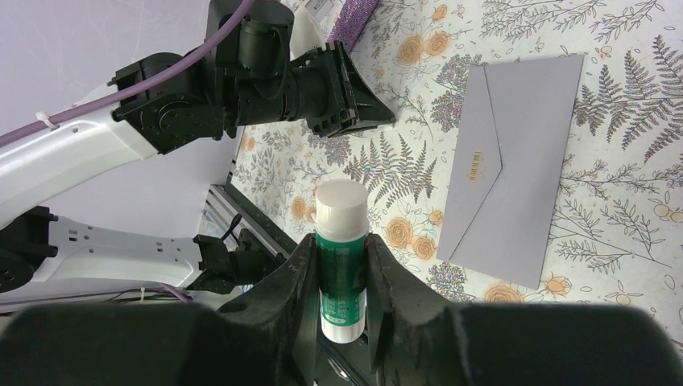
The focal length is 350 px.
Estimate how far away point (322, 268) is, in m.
0.129
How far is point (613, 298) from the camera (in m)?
0.285
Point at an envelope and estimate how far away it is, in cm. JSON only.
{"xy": [520, 94], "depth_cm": 34.9}
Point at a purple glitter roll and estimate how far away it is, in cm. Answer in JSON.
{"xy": [349, 34], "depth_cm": 51.0}
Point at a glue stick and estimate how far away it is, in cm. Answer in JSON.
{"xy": [342, 225], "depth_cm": 11.5}
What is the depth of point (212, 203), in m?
0.845
